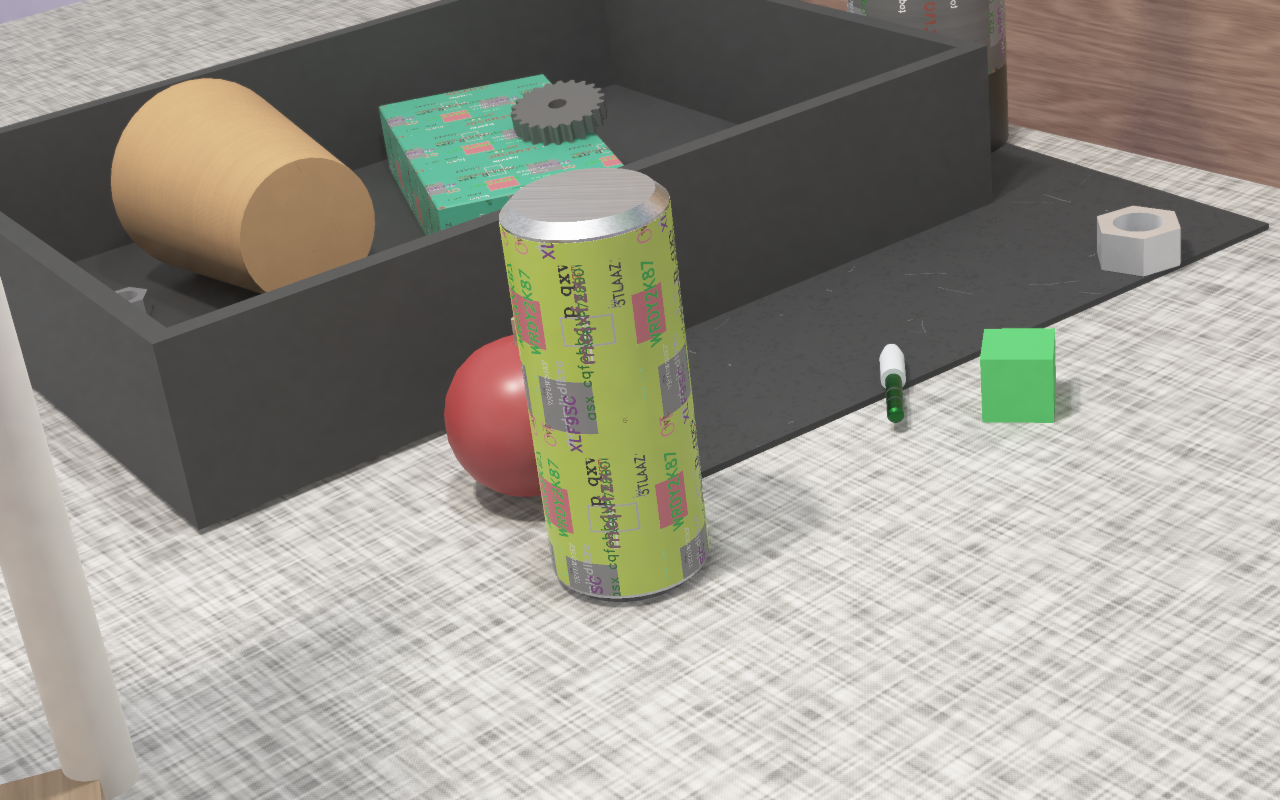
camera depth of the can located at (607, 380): 23.7 inches
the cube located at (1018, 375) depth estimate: 28.0 inches
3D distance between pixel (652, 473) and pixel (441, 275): 6.3 inches
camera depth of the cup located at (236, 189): 32.4 inches
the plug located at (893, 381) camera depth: 29.0 inches
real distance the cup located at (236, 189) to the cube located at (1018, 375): 13.2 inches
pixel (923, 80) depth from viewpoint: 33.6 inches
